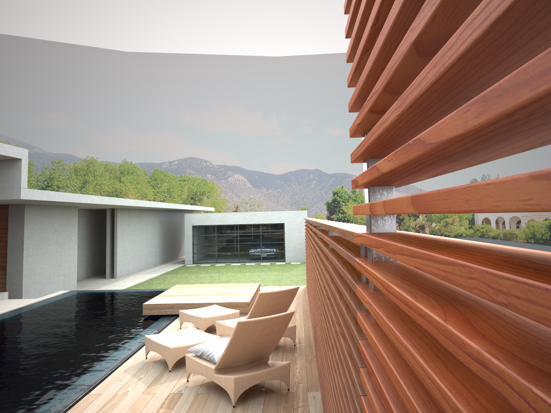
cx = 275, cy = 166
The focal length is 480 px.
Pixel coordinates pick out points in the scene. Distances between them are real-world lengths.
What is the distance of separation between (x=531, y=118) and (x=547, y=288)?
0.54 feet

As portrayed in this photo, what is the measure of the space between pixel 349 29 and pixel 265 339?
4.01 m

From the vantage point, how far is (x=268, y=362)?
5.13 metres

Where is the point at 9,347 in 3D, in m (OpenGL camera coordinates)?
(-3.89, -2.65, -6.95)

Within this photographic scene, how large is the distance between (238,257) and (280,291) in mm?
20158

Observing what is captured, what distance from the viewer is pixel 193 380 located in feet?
17.4

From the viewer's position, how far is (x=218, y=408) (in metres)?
4.50

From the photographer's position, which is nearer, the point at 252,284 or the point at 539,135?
the point at 539,135

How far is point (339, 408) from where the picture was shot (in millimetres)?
2461

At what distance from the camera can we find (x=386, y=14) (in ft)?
3.35

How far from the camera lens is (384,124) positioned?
3.17ft

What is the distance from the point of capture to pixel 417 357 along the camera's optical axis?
756mm

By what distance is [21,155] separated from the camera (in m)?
10.9

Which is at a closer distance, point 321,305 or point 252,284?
point 321,305

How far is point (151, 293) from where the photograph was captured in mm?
11680

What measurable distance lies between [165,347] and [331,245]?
394 cm

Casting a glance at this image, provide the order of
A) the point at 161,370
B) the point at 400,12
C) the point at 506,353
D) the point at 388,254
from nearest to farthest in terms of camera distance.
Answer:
1. the point at 506,353
2. the point at 400,12
3. the point at 388,254
4. the point at 161,370

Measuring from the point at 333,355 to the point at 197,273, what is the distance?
1947 cm

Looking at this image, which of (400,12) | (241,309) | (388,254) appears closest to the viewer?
(400,12)

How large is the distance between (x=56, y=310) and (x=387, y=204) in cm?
1050

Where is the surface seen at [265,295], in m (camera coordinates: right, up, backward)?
(-0.14, -1.69, -6.24)

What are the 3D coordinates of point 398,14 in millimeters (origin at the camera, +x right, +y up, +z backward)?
(212, 262, -819)
